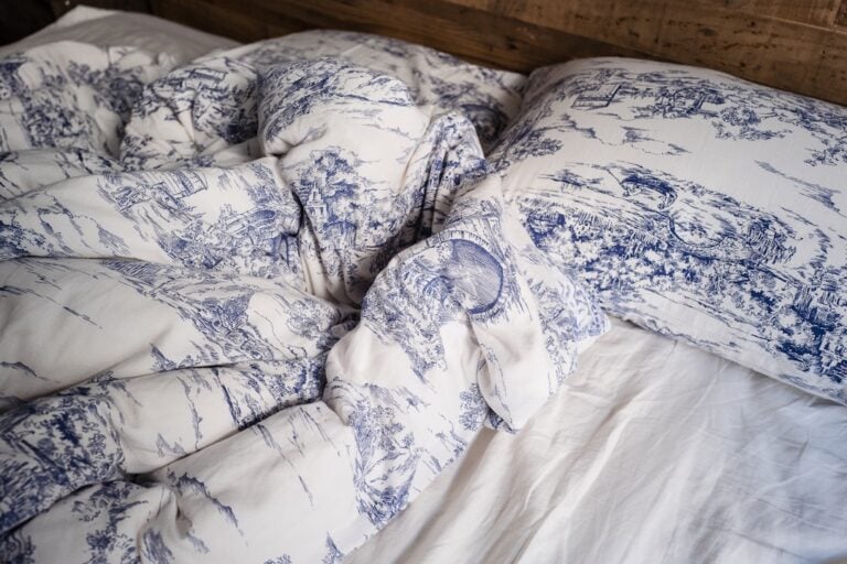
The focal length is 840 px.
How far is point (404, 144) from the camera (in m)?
1.10
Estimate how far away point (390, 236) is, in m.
1.10
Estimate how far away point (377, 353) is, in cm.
97.3
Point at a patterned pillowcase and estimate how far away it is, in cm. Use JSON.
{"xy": [408, 67], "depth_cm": 141.0}
